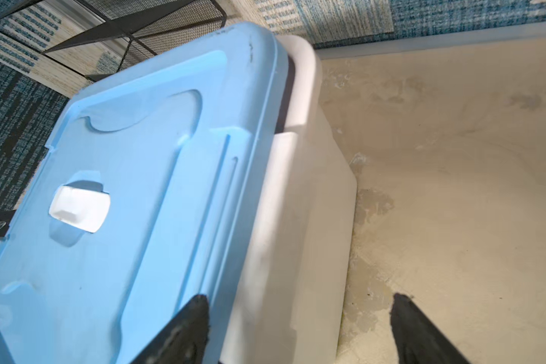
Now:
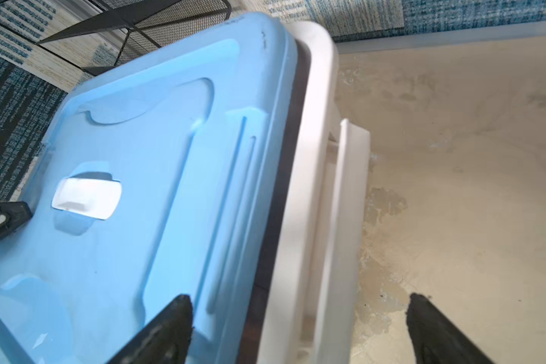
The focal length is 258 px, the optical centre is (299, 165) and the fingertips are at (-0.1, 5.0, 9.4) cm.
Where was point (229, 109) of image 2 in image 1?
[214, 126]
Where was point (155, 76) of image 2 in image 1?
[148, 85]
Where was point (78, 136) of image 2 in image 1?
[77, 143]
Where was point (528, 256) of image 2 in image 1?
[509, 254]
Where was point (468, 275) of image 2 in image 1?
[451, 273]
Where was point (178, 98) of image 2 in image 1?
[168, 110]
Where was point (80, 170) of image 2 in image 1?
[75, 178]
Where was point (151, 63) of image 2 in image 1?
[145, 72]
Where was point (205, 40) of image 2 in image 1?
[195, 51]
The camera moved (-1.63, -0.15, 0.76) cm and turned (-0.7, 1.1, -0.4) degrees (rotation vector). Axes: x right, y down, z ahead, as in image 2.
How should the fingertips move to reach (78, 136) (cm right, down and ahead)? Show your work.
Same point in image 1: (77, 143)
Lens distortion: small
Corrected for the turn = (77, 143) rotated by (0.7, -1.1, 0.4) degrees = (68, 138)
Disparity in x = 68 − 78 = -10 px
Pixels from centre = 68 − 299 = -231 px
Depth = (focal length × move right − pixels from centre × move ahead) / disparity = (258 × (-1.63) − (-231) × 0.76) / (-10) = (-420.54 − (-175.56)) / (-10) = -244.98 / (-10) = 24.5 cm
Right of the camera ≈ -21.1 cm
Down from the camera ≈ -2.6 cm
From the fingertips = (right, down, depth) − fingertips = (-21.1, -2.6, 24.5) − (-0.1, 5.0, 9.4) = (-21.0, -7.6, 15.1) cm
Would the fingertips close on that exact spot? no
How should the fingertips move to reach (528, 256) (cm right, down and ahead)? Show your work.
Same point in image 1: (509, 254)
Lens distortion: small
Corrected for the turn = (509, 254) rotated by (0.7, -1.1, 0.4) degrees = (499, 251)
Disparity in x = 499 − 528 = -29 px
Pixels from centre = 499 − 299 = 200 px
Depth = (focal length × move right − pixels from centre × move ahead) / disparity = (258 × (-1.63) − 200 × 0.76) / (-29) = (-420.54 − 152) / (-29) = -572.54 / (-29) = 19.7 cm
Right of the camera ≈ 17.5 cm
Down from the camera ≈ 6.5 cm
From the fingertips = (right, down, depth) − fingertips = (17.5, 6.5, 19.7) − (-0.1, 5.0, 9.4) = (17.6, 1.5, 10.3) cm
Would the fingertips close on that exact spot? no
